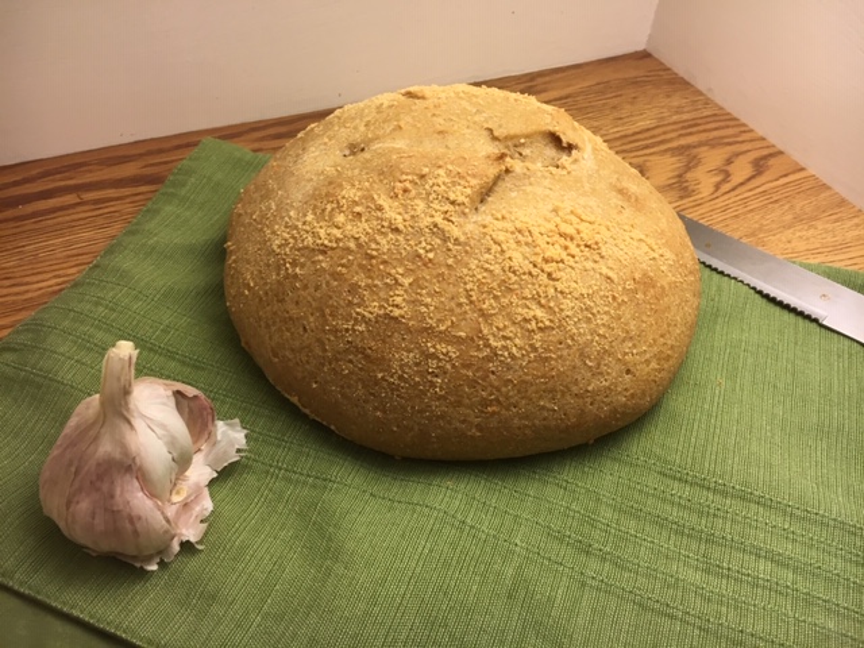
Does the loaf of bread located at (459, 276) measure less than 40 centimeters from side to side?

yes

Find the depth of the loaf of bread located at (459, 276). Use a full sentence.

Looking through the camera, the loaf of bread located at (459, 276) is about 50.9 centimeters away.

